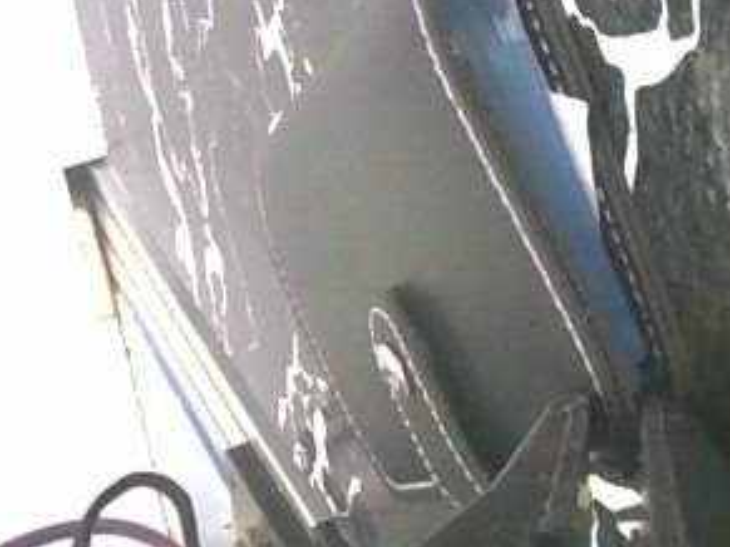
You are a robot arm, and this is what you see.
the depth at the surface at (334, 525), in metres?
0.352 m
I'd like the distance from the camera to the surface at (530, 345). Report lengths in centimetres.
15.6 cm
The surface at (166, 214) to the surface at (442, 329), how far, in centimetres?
28.5 cm
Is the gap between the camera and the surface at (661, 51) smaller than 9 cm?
No
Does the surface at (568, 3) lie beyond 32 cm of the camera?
No
